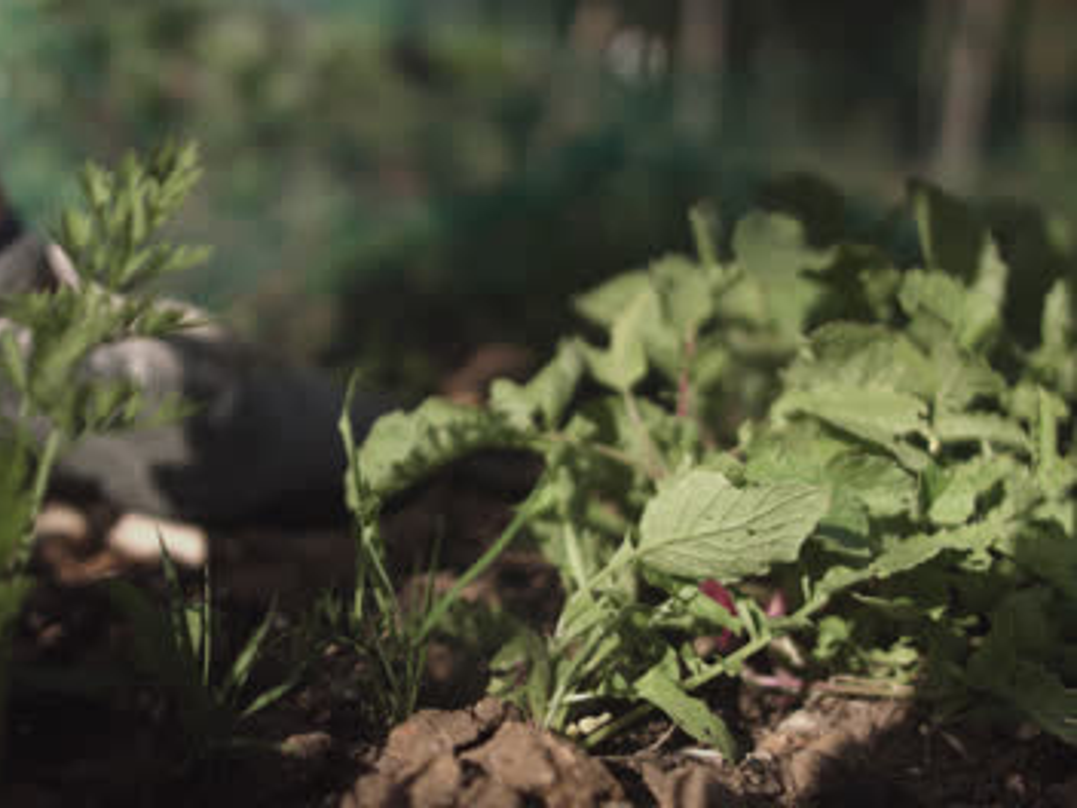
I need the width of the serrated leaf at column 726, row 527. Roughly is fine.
I'd estimate 4 cm.
